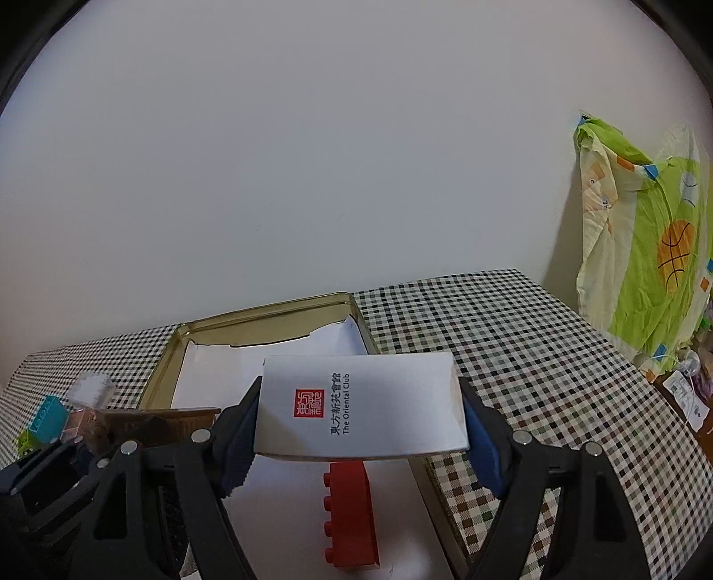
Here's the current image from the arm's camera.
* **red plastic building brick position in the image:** (350,513)
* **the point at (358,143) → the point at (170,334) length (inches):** 14.4
